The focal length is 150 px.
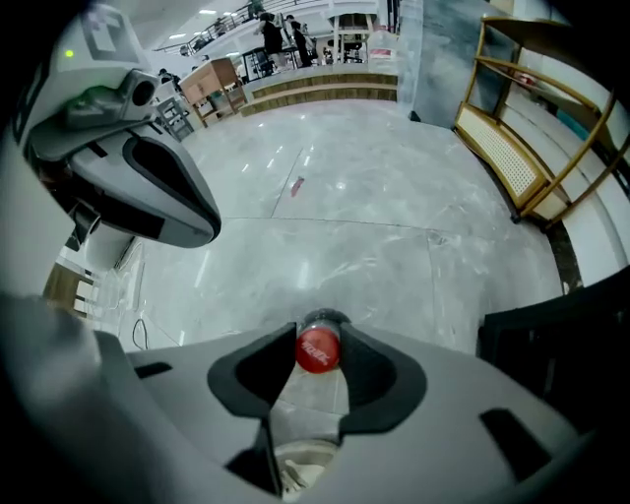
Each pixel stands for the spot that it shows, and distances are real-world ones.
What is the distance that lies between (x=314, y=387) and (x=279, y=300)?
18.8 centimetres

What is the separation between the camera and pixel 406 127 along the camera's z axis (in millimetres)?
573

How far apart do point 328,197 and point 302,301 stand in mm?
288

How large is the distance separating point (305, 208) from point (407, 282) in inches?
12.25

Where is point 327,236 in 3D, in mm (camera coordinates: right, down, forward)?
(26, -35, 354)

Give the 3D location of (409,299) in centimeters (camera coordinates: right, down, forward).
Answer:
(18.5, 9.7, 26.3)

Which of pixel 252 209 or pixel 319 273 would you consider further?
pixel 252 209

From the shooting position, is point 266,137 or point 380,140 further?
point 266,137

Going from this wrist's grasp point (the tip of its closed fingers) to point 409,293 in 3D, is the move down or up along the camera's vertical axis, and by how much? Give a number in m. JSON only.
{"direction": "down", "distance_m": 0.033}

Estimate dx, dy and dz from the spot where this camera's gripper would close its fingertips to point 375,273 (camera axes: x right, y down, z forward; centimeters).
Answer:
(13.0, -0.7, 19.1)

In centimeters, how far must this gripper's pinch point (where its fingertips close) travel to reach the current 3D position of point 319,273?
21.2

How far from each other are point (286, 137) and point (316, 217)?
22.97 inches

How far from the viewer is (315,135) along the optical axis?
60.9 centimetres

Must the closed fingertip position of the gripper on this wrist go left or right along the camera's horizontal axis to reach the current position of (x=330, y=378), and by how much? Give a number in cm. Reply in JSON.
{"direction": "right", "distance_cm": 3.3}

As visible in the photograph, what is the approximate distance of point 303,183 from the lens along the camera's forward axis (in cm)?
45.2

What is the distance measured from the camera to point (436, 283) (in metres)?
0.26

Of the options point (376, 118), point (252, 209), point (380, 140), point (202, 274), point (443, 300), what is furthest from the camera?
point (376, 118)

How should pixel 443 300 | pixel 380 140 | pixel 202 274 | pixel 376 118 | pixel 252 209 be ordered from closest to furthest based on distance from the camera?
pixel 443 300, pixel 202 274, pixel 252 209, pixel 380 140, pixel 376 118

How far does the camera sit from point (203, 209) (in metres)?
0.09

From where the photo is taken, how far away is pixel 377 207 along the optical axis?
1.212ft

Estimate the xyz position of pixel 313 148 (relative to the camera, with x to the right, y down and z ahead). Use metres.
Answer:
(-0.012, -0.432, 0.552)

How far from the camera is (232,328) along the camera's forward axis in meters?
0.29

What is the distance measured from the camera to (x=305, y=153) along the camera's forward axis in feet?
1.77

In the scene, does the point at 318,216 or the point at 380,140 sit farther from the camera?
the point at 380,140

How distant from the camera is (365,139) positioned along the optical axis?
0.54 m

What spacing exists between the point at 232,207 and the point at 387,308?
541 mm

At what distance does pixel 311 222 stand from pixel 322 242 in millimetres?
66
